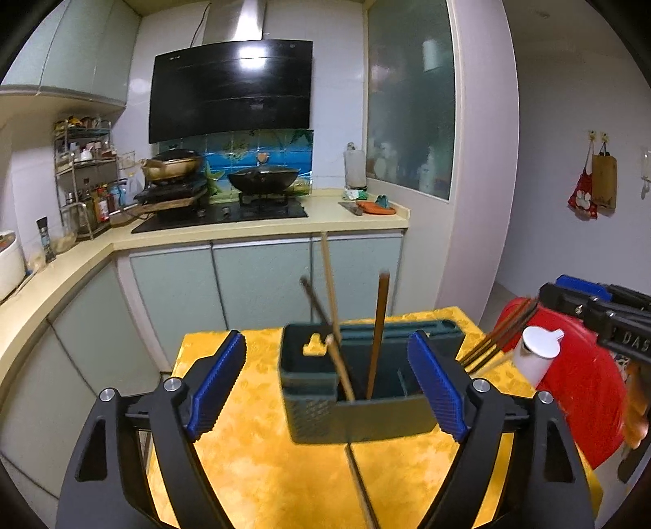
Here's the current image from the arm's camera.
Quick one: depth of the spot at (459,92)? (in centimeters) 53.1 cm
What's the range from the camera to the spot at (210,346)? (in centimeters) 45.1 cm
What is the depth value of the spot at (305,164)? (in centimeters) 131.0 cm
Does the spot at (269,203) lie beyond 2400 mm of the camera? no
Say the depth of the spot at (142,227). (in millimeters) 847 mm
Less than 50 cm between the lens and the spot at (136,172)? no
